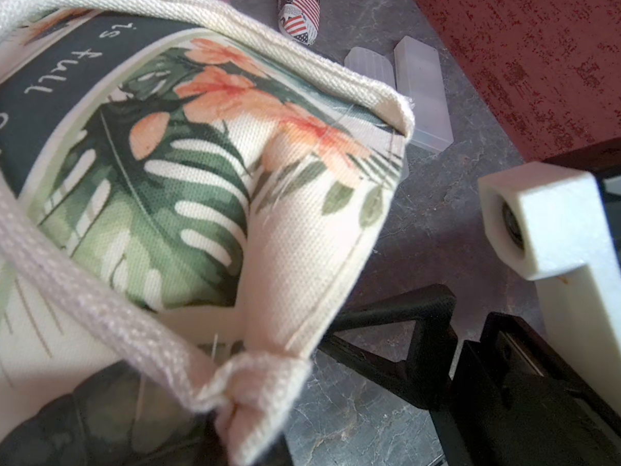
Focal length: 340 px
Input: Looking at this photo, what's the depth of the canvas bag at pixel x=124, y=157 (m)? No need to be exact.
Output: ~0.10 meters
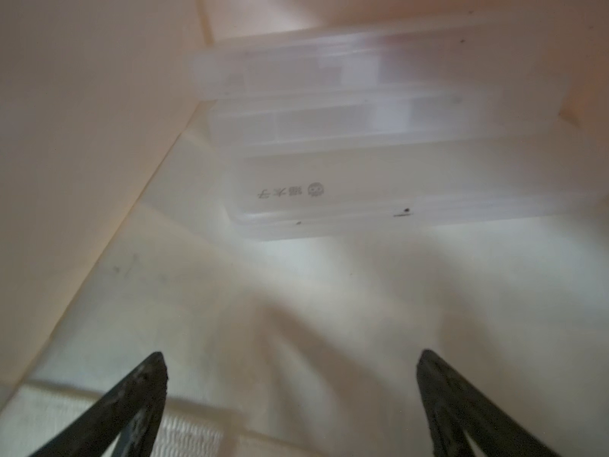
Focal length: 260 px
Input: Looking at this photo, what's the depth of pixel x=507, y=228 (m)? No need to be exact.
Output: ~0.17 meters
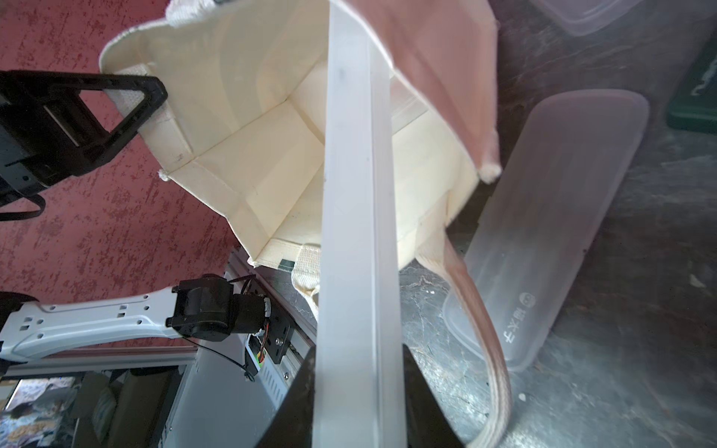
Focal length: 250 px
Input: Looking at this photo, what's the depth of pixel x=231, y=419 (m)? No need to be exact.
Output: ~0.48 meters
